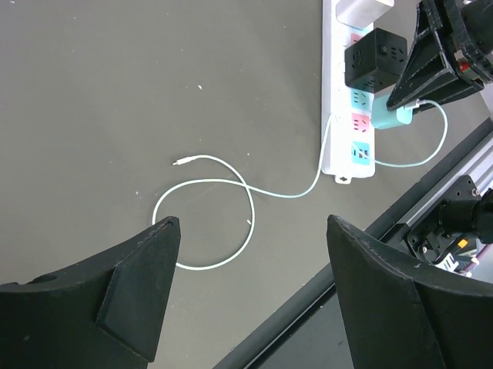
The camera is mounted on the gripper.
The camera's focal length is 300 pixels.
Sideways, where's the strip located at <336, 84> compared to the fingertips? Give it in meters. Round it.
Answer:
0.12 meters to the right
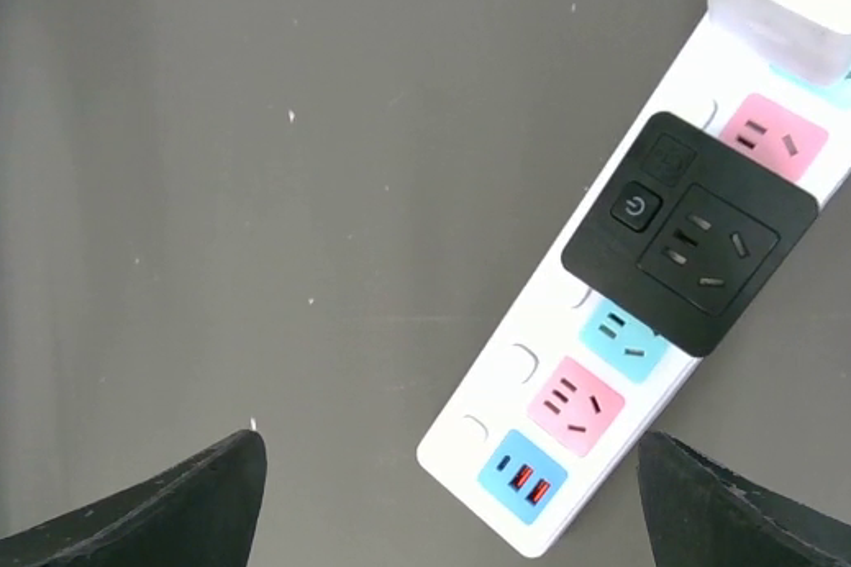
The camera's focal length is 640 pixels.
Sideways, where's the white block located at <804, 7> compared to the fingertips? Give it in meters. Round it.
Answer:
0.10 meters to the right
